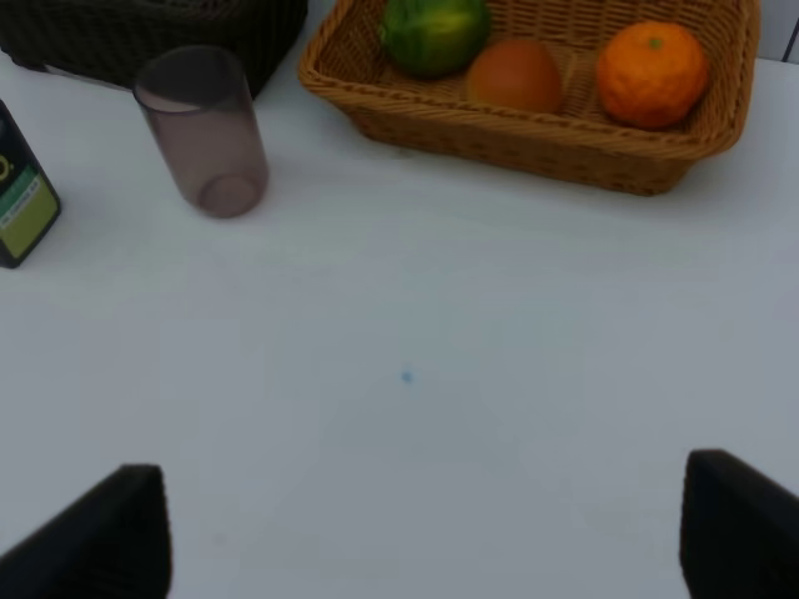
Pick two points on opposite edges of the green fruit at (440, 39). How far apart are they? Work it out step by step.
Physical size ≈ 8.2 cm
Edge pixels: (381, 39), (487, 39)
Size in pixels = 487 - 381 = 106 px
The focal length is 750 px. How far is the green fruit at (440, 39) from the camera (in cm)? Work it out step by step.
Distance from the camera = focal length · physical size / size in pixels = 750 · 8.2 / 106 = 58.0 cm
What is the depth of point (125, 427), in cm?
44.0
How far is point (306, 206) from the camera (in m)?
0.548
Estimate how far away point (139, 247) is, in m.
0.531
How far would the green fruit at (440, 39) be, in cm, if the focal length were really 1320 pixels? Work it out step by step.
Distance from the camera = focal length · physical size / size in pixels = 1320 · 8.2 / 106 = 102.1 cm
